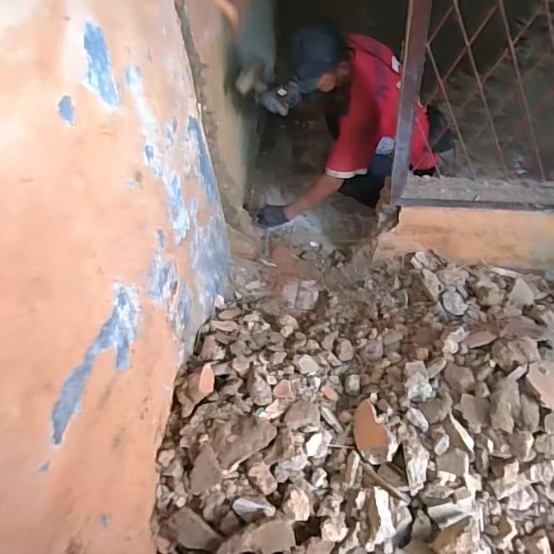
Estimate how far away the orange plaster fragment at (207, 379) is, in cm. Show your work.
Endpoints: (208, 362), (205, 396)
Real size ~ 9.3 cm
Apparent size = sqrt((208 - 205)**2 + (396 - 362)**2) = 34 px
Focal length ~ 480 px
Depth = focal length * real size / apparent size = 480 * 9.3 / 34 = 131.3 cm
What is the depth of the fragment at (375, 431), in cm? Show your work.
Endpoints: (356, 407), (390, 460)
Real size ~ 17.0 cm
Apparent size = sqrt((390 - 356)**2 + (460 - 407)**2) = 63 px
Depth = focal length * real size / apparent size = 480 * 17.0 / 63 = 129.5 cm
